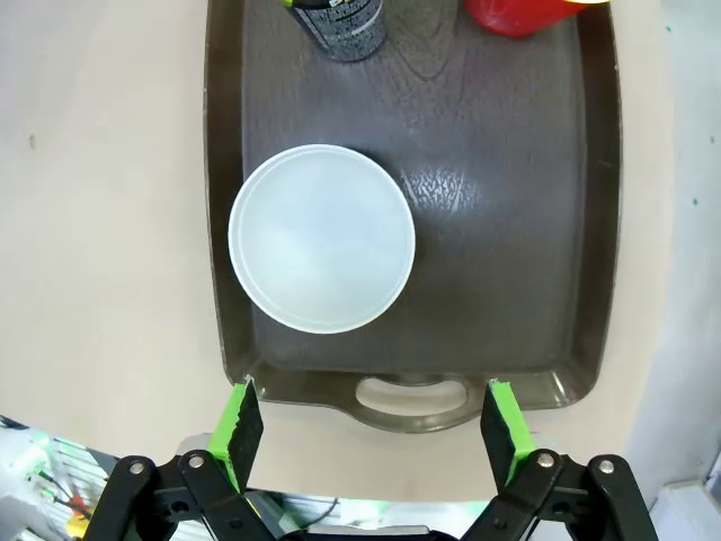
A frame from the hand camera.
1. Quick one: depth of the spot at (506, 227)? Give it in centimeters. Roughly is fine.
27 cm or so.
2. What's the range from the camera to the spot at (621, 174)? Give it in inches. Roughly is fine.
It's about 9 in away.
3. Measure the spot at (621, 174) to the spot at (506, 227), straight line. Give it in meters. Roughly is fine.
Best guess: 0.09 m.
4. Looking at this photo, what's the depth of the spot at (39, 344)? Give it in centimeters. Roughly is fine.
36 cm or so.
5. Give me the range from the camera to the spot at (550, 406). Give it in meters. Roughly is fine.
Depth: 0.28 m.
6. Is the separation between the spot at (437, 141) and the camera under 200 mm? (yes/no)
no
